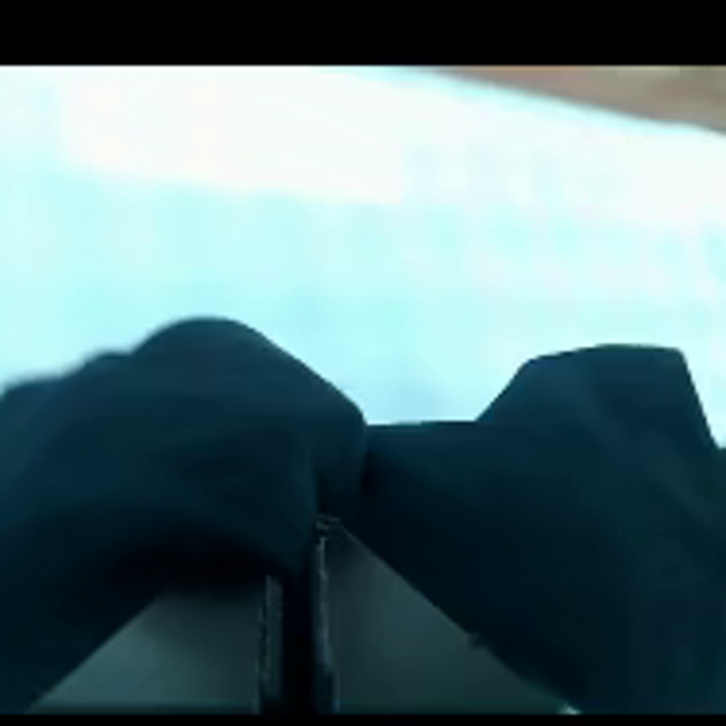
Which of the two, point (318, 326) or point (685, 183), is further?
point (685, 183)

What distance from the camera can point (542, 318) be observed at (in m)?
0.76

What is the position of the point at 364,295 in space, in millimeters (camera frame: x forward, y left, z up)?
(663, -1, 48)

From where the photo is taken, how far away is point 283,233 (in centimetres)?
64.6

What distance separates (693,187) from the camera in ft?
3.13

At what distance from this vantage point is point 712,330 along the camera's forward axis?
88.2 centimetres

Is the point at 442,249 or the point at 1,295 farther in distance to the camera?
the point at 442,249

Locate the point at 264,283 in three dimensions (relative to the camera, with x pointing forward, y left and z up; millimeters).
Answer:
(618, 66, 53)

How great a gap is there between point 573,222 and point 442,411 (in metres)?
0.26

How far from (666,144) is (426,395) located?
0.46 m

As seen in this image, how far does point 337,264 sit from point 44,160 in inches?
8.22

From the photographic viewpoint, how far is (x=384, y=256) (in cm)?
68.8

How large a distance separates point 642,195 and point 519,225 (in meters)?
0.18

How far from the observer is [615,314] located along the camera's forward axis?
806 mm

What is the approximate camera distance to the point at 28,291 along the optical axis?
0.52m

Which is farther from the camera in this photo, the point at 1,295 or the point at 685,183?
the point at 685,183

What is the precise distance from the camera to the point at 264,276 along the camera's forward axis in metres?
0.62

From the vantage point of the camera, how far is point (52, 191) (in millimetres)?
558

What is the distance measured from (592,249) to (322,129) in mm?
267

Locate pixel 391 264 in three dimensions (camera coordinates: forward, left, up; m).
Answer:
(0.689, -0.021, 0.072)

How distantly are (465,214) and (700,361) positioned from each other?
0.27 m
